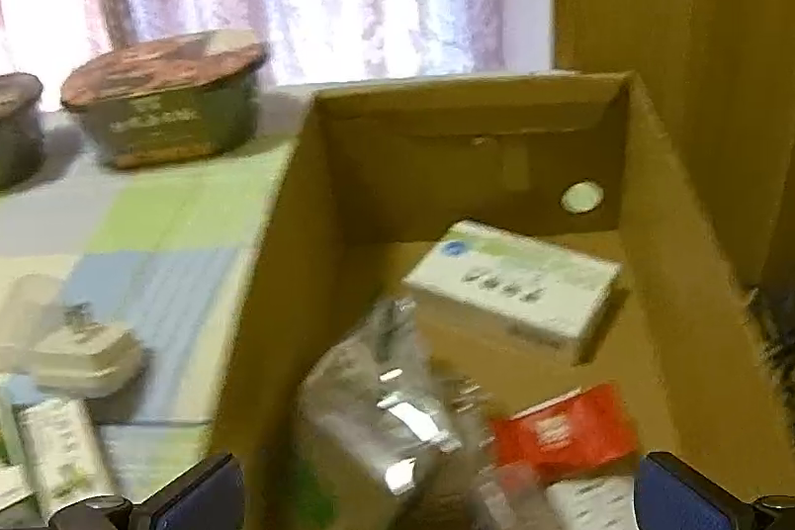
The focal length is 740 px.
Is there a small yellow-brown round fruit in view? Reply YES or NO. NO
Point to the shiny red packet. 568,426
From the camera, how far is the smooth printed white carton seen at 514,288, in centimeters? 46.6
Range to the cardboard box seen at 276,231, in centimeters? 37.5
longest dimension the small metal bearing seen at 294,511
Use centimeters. not visible
